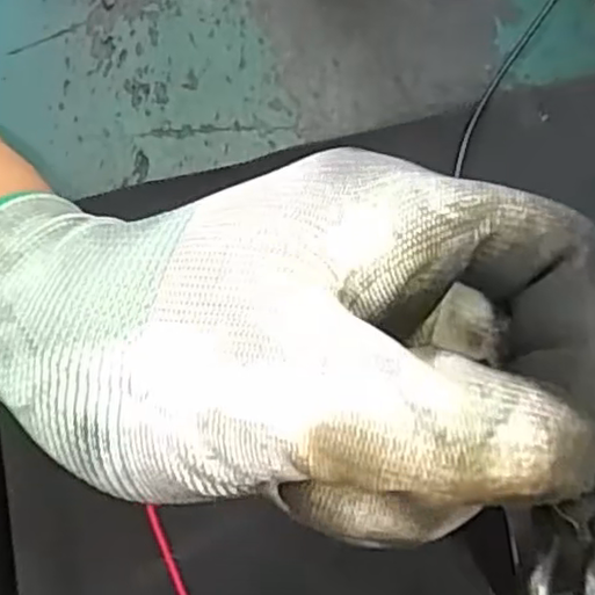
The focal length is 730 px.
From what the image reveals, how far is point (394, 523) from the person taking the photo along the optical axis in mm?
158

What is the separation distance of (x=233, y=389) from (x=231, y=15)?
0.789 feet

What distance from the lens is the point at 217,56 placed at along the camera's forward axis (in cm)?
32.4

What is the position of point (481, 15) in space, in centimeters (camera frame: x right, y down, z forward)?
(8.4, -13.1, 32.9)

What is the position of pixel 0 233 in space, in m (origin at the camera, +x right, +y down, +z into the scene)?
(-0.074, -0.016, 0.174)

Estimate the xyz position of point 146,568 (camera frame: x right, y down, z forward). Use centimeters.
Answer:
(-6.1, 9.9, 30.9)

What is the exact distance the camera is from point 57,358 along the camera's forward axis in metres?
0.15

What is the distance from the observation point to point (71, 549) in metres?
0.30

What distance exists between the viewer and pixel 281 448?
0.13 m

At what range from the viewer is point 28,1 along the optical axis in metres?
0.32

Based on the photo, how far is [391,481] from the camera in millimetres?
131

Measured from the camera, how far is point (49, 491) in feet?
1.00

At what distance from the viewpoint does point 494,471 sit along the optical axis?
0.430ft

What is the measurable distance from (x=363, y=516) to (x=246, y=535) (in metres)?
0.17
